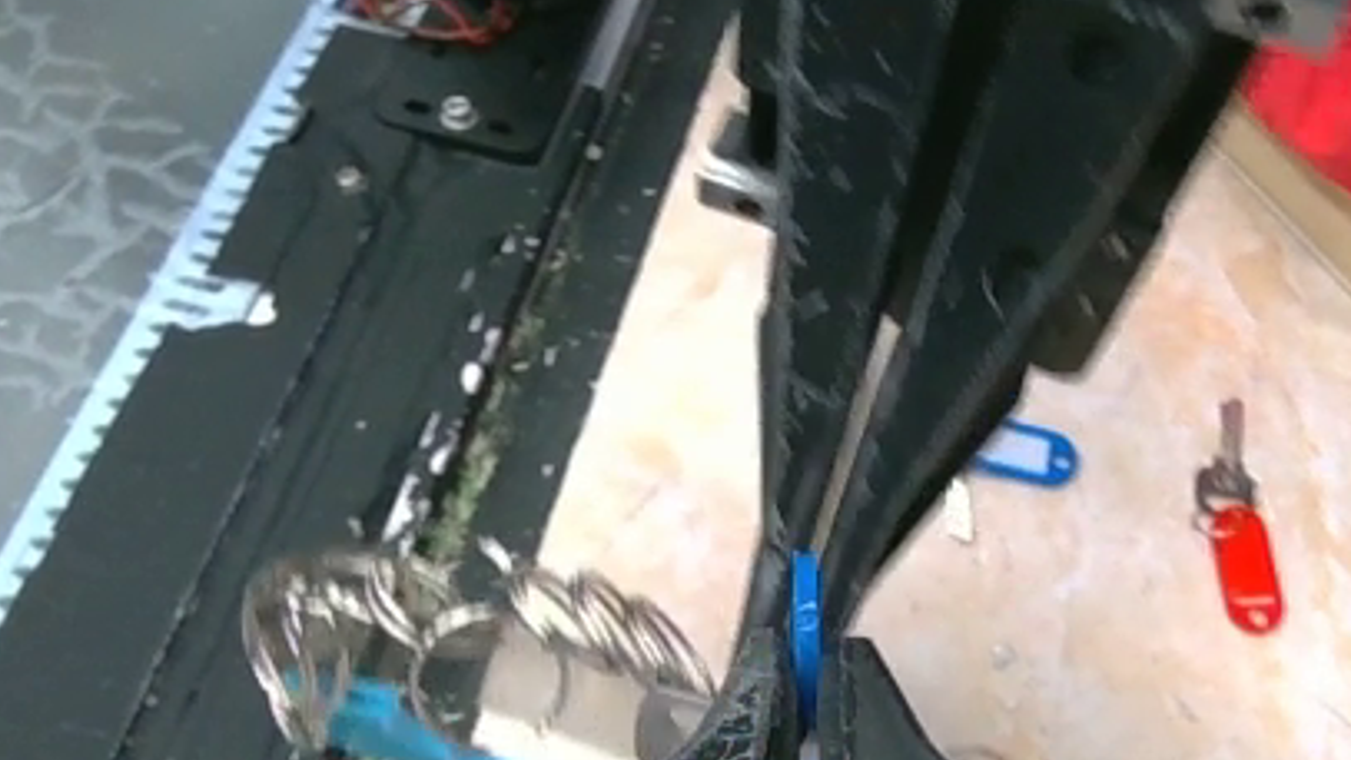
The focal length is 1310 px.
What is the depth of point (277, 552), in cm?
43.8
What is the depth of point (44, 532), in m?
0.43
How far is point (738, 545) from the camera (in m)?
0.46
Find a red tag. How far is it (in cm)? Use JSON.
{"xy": [1243, 559], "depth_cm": 47.0}
